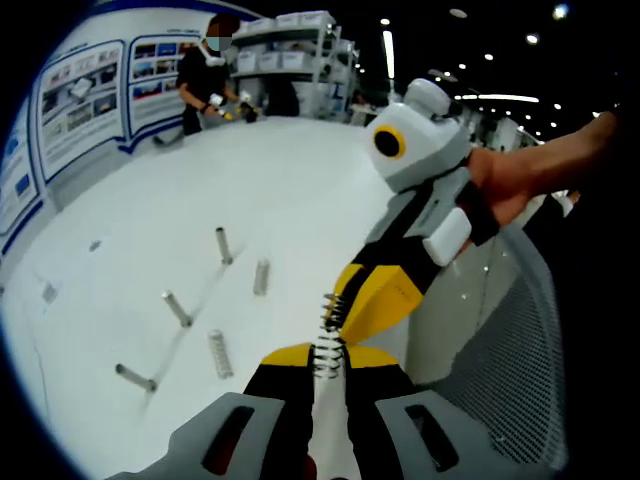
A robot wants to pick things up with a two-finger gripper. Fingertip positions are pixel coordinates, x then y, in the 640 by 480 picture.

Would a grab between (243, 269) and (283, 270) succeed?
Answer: Yes

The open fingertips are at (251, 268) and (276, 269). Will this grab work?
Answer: Yes

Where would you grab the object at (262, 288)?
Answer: [[248, 276], [276, 278]]

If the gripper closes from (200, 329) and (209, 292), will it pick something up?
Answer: No

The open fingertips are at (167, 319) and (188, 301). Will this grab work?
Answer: Yes

